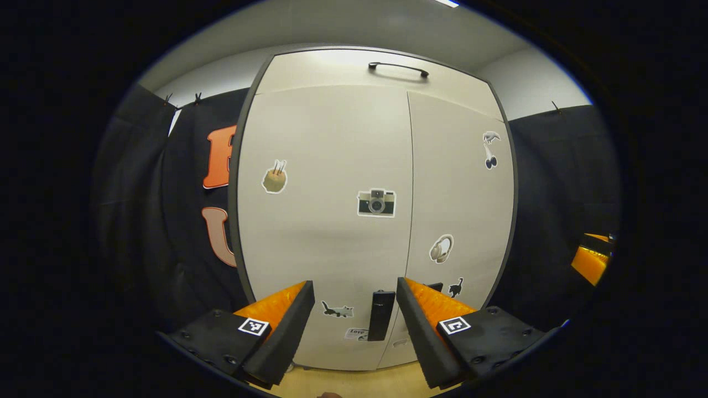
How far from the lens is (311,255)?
0.240 metres

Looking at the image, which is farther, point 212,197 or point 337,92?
point 212,197

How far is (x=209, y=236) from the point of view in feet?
1.922

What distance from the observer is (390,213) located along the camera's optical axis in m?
0.244

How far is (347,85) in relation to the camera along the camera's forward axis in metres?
0.239

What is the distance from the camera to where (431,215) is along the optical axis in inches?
9.83

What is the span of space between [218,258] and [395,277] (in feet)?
2.636

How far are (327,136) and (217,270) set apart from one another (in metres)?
0.895

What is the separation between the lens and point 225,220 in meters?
0.584

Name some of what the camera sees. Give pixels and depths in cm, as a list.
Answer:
- shoe cabinet [310, 138]: 23.3 cm

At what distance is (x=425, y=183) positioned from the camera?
0.808ft

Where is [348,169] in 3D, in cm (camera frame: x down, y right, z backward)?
(-5.1, -0.7, -23.8)

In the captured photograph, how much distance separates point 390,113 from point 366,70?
0.131 meters

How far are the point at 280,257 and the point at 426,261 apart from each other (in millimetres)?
227

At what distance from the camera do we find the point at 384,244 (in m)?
0.246

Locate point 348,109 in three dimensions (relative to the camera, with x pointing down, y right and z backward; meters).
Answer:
(-0.159, -0.008, -0.235)

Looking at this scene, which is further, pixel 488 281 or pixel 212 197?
pixel 212 197
